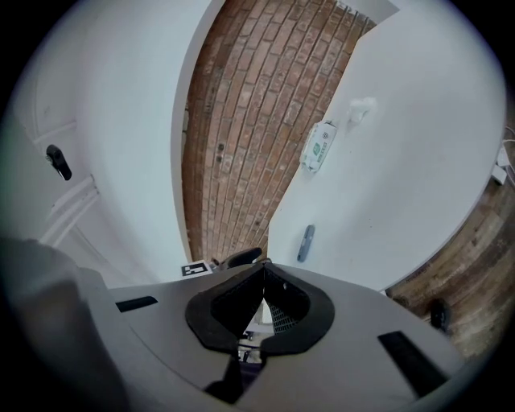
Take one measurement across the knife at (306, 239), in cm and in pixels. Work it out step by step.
Physical size ≈ 10.6 cm
Endpoints: (300, 261), (312, 224)
Size in pixels = √((312 − 300)² + (261 − 224)²) = 39 px
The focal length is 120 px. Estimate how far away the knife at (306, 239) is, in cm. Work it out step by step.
Depth = focal length × physical size / size in pixels = 120 × 10.6 / 39 = 32.6 cm
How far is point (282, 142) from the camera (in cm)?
56.4
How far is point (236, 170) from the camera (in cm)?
67.9
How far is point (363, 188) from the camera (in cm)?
19.1
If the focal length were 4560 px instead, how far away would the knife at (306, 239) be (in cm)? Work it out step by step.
Depth = focal length × physical size / size in pixels = 4560 × 10.6 / 39 = 1239.4 cm
